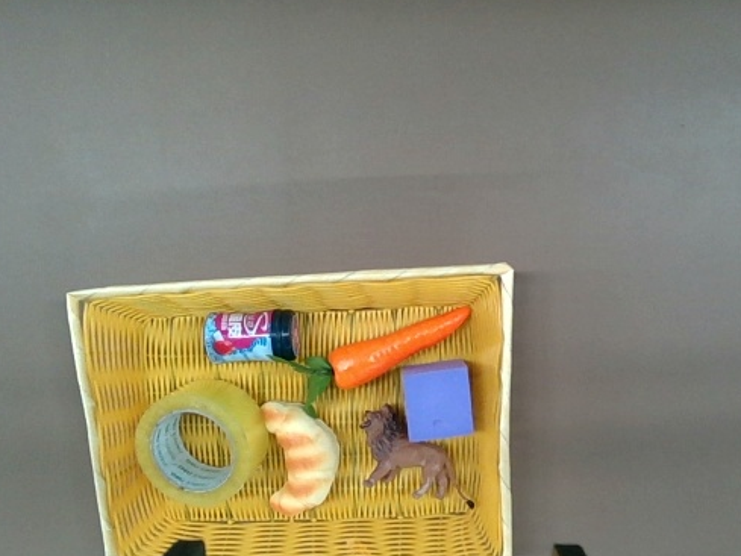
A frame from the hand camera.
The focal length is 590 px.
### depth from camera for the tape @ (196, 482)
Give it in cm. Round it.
approx. 56 centimeters

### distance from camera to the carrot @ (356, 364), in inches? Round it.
approx. 21 inches

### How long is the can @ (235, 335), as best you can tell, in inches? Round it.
approx. 3 inches

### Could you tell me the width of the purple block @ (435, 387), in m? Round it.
approx. 0.06 meters

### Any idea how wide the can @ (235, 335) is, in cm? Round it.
approx. 4 centimeters

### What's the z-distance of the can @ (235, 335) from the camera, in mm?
approx. 528 millimeters

